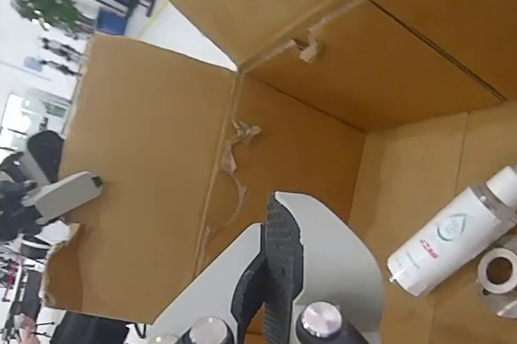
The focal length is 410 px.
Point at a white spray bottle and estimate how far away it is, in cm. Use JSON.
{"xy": [483, 213], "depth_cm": 25.9}
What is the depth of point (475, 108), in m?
0.318
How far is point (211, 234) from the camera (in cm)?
34.7
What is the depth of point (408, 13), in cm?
22.9
